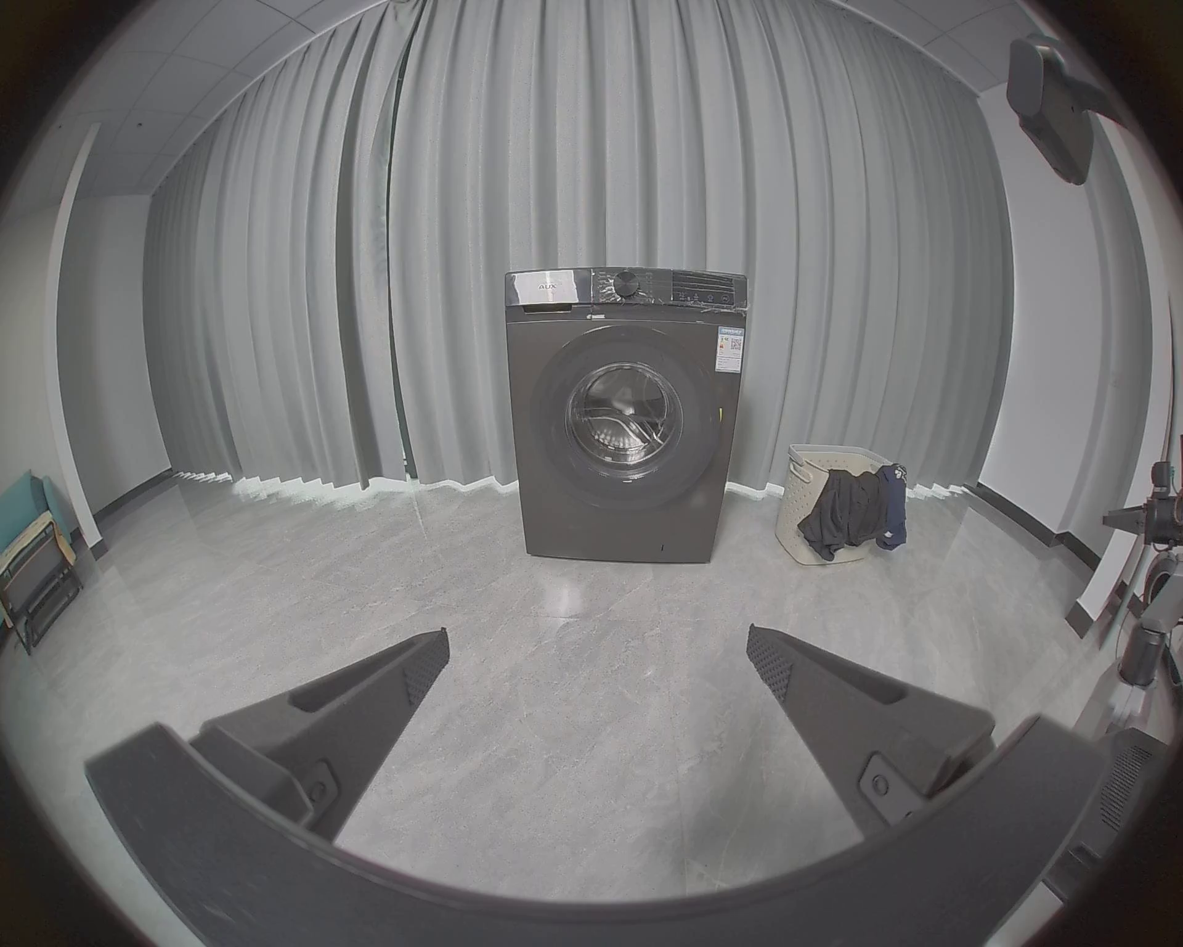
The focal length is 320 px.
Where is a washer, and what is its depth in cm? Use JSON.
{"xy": [626, 363], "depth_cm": 75.8}
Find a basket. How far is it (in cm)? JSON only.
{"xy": [811, 468], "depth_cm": 86.9}
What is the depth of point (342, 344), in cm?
110.3
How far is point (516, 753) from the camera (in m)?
0.48
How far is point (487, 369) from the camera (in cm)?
126.4
